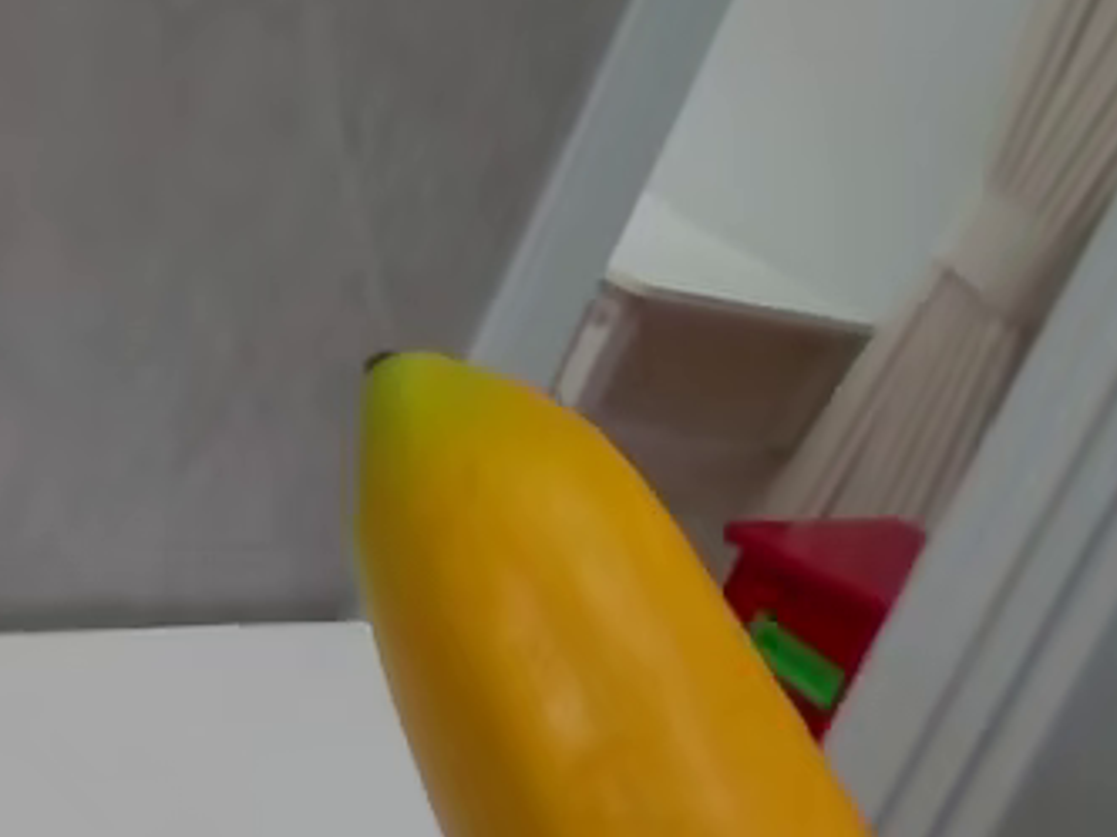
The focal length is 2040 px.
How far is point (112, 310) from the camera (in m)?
0.704
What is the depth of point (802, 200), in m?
2.033
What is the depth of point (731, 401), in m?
1.920
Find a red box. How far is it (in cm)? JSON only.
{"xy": [812, 583], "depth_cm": 164.4}
